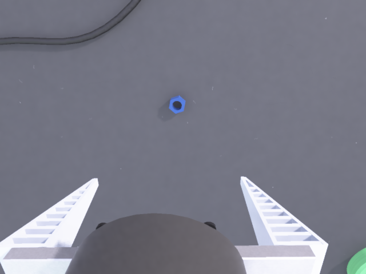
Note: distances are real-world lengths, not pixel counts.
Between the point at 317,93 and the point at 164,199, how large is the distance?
22.0 cm

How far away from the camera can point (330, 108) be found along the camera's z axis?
0.867 feet

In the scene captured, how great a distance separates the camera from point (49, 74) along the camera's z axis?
26.6cm

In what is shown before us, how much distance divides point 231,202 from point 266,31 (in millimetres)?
207

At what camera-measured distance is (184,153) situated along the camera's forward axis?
29.6 centimetres

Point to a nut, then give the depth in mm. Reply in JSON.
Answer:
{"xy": [174, 108], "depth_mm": 268}

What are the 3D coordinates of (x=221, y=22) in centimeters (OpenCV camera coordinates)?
(3.6, -11.0, 23.6)

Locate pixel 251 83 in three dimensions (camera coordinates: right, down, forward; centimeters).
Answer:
(7.2, -5.6, 25.8)

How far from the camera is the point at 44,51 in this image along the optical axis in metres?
0.26

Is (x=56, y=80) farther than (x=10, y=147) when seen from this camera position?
No

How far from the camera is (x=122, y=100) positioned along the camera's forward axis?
10.76 inches

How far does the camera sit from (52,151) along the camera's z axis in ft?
1.00

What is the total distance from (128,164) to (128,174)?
14 mm

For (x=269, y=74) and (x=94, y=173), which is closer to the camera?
(x=269, y=74)

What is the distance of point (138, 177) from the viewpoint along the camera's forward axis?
1.031 ft

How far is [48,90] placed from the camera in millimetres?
273

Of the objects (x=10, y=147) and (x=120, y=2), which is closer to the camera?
(x=120, y=2)

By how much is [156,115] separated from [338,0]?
205mm
